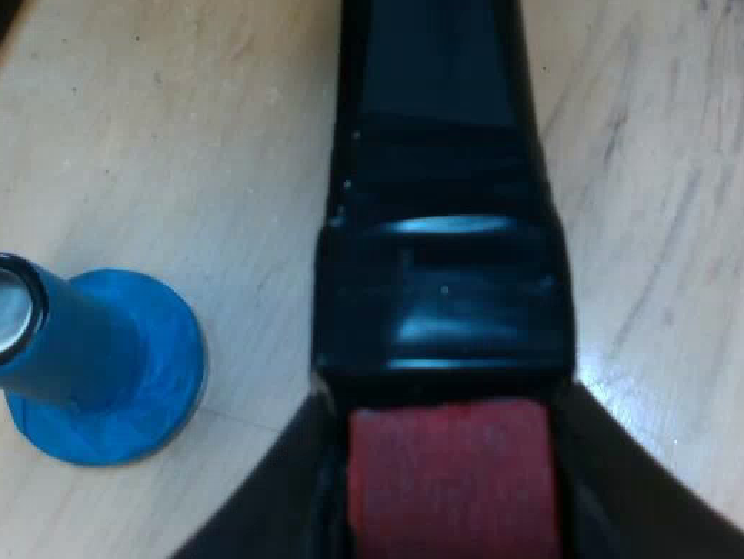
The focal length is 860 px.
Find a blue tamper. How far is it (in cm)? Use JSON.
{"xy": [96, 355], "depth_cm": 19.1}
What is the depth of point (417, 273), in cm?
8.6
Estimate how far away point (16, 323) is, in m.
0.167
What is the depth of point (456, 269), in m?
0.086
